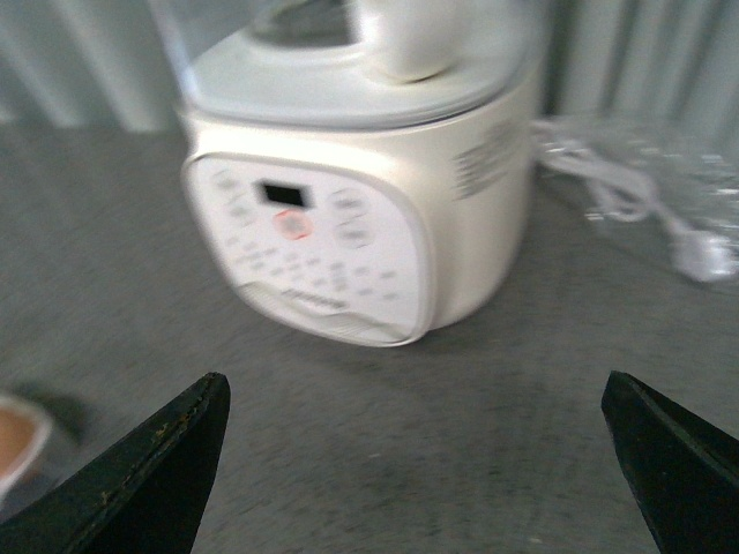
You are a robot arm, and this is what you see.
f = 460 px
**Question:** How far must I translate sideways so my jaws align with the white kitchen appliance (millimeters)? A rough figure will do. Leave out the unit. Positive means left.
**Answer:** 14

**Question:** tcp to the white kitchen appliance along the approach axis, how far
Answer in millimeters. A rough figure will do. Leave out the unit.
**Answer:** 129

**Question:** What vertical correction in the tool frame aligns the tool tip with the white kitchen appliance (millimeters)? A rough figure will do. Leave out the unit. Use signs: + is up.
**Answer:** 12

